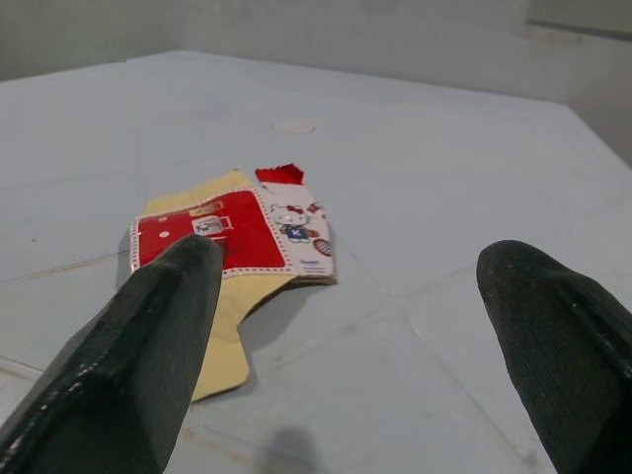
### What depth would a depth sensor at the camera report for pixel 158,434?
roughly 6.7 centimetres

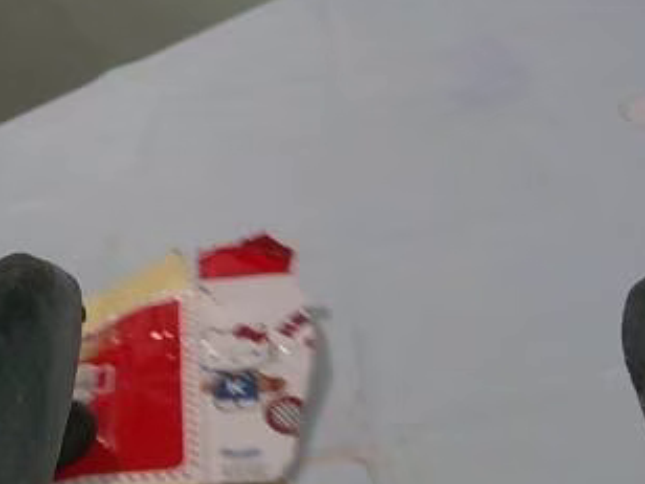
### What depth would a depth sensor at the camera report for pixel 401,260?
roughly 33.9 centimetres

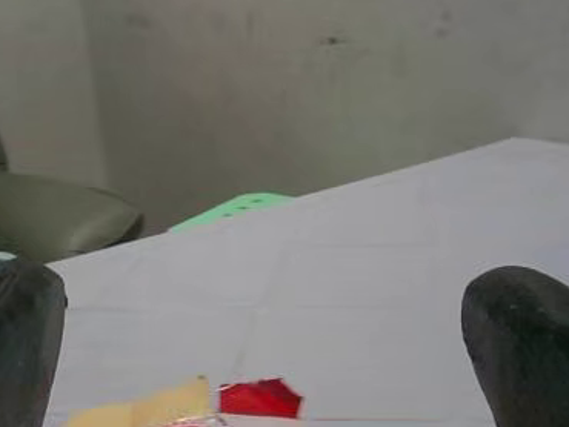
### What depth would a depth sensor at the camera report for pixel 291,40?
roughly 112.4 centimetres

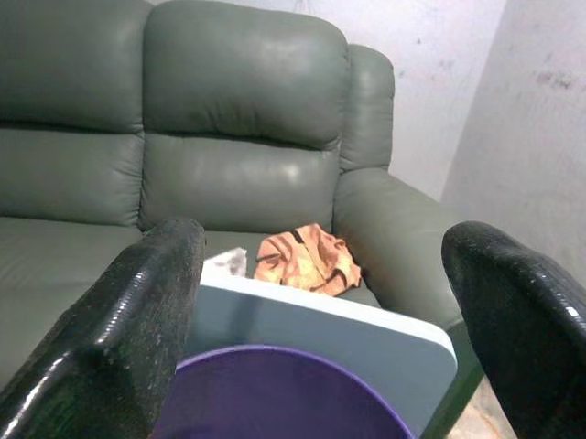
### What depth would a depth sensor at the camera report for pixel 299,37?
roughly 96.2 centimetres

